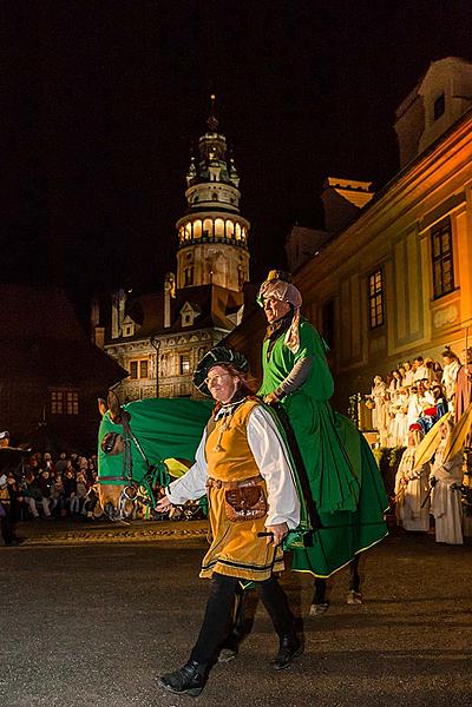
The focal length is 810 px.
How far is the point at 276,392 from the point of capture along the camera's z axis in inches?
234

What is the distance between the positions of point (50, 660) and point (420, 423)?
10.7 meters

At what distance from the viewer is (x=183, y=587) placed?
8531 millimetres

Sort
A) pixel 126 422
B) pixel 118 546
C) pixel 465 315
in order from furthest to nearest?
pixel 465 315 → pixel 118 546 → pixel 126 422

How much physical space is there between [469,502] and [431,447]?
149cm

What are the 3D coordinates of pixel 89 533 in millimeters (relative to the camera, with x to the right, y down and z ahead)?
(-3068, 3758, 16906)

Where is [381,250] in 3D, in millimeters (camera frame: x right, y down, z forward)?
(3943, -2794, 21906)

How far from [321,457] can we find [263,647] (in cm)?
140

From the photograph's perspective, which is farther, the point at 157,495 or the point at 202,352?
the point at 202,352

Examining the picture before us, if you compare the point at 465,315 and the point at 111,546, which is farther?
the point at 465,315

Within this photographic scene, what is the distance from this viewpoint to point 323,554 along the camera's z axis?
6207mm

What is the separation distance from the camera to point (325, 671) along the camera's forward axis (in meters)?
4.90

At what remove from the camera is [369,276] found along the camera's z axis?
22953 millimetres

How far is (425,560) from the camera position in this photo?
1042 cm

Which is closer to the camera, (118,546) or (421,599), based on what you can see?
(421,599)

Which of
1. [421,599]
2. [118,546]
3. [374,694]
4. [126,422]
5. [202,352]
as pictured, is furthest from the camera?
[202,352]

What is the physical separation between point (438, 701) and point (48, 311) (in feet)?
152

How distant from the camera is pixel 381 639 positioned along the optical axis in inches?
226

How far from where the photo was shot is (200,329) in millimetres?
72062

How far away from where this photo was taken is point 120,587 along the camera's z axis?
859 centimetres

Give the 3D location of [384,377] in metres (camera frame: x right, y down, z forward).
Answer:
(3.98, 0.65, 21.78)

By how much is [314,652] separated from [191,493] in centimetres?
135

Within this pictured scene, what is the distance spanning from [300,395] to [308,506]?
3.00 ft
